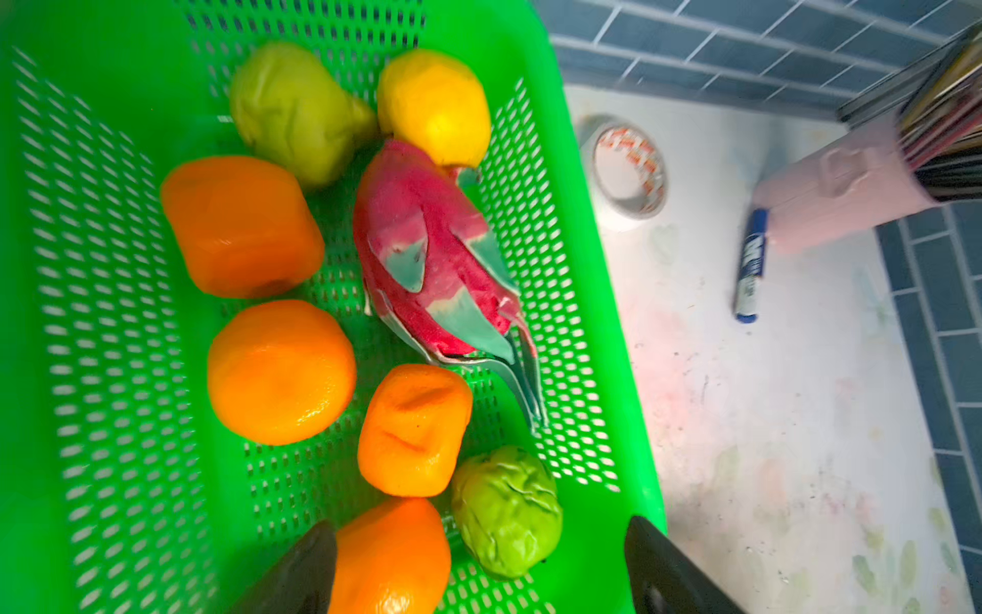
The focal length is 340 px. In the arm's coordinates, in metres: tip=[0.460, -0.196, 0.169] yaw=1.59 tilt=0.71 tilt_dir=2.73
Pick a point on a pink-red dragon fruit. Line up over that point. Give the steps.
Pink-red dragon fruit: pixel (430, 255)
Spot straight below the gripper: (416, 470)
Error right in the picture ≈ 0.002 m
Error up in the picture ≈ 0.103 m
Picture right, in the arm's axes = (cos(yaw), sin(yaw)) = (cos(1.59), sin(1.59)) = (-0.019, 1.000)
Picture up, in the arm's axes = (-sin(yaw), cos(yaw)) = (-1.000, -0.019)
Move = error right · picture right + error up · picture up = 0.002 · (-0.019, 1.000) + 0.103 · (-1.000, -0.019) = (-0.103, 0.000) m
New position = tip + move = (0.460, -0.196) + (-0.103, 0.000) = (0.357, -0.196) m
Length of the move = √((-0.103)² + 0.000²) = 0.103 m
Lined up already (within 0.02 m)? 0.103 ≥ 0.02, so no
